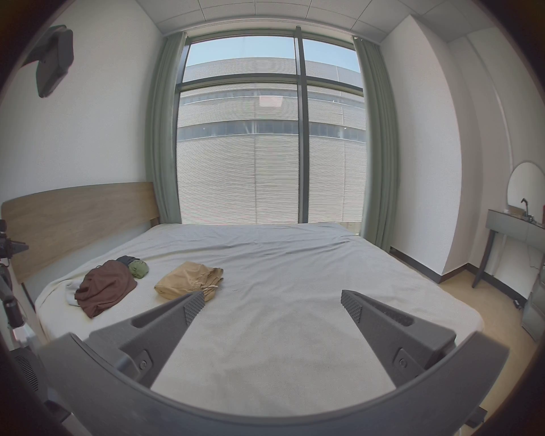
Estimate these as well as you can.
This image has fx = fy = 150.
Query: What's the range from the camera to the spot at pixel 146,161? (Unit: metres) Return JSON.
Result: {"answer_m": 1.23}
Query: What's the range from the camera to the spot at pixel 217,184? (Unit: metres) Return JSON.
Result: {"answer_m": 1.51}
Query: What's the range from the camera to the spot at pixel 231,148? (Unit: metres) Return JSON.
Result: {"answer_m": 1.45}
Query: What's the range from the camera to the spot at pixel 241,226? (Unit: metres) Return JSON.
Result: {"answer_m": 1.40}
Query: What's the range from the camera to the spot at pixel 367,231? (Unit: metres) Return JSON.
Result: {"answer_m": 1.47}
